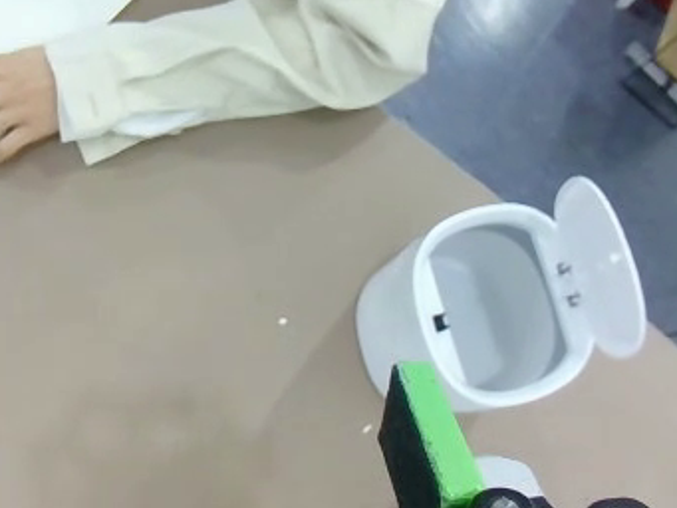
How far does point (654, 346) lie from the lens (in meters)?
0.659

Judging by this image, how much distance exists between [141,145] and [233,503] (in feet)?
0.969

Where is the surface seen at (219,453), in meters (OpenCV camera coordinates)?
(-0.088, 0.152, 0.529)

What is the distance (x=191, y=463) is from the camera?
20.53 inches

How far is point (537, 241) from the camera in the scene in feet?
1.655

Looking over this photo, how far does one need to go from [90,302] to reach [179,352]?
0.079 metres

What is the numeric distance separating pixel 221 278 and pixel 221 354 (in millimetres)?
60

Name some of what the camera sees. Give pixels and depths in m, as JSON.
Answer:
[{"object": "open-lidded white bin", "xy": [503, 306], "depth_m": 0.561}]

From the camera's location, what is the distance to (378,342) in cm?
53.3

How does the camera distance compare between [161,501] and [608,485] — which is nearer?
[161,501]

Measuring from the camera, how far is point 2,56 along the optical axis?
504mm

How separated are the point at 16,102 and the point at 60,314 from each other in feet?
0.549

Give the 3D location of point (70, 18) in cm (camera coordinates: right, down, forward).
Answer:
(-23.4, -20.8, 58.3)

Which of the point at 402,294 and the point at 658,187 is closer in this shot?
the point at 402,294

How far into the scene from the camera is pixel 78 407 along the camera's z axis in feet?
1.670

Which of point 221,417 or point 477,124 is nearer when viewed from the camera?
point 221,417

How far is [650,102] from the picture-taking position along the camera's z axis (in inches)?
75.24

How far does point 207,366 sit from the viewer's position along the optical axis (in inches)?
21.39
